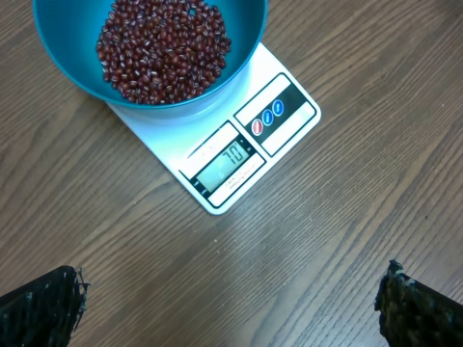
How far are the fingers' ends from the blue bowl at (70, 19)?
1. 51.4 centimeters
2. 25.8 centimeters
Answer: 2.
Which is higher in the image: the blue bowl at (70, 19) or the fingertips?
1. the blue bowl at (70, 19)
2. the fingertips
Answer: 1.
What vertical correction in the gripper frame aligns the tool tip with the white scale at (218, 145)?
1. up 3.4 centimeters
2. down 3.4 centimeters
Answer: 2.
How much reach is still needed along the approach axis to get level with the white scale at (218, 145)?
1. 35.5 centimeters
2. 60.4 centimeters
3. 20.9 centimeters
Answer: 3.
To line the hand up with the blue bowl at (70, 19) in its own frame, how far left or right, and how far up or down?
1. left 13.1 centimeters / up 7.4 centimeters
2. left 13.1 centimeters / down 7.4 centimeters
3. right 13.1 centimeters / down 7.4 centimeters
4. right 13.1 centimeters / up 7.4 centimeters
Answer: 1.
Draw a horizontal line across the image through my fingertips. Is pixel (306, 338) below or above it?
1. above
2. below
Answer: 2.
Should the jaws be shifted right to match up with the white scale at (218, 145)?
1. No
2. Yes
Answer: 1.
